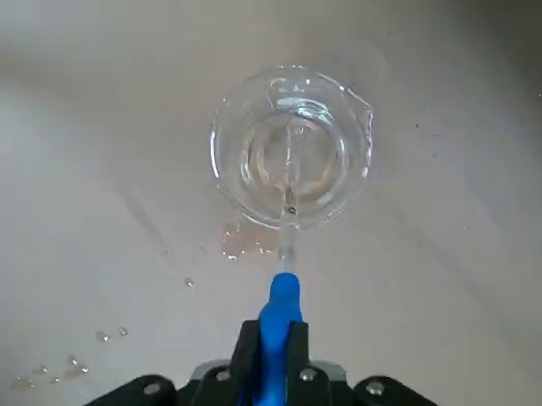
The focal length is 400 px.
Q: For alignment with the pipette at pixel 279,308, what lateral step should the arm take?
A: 0.001 m right or so.
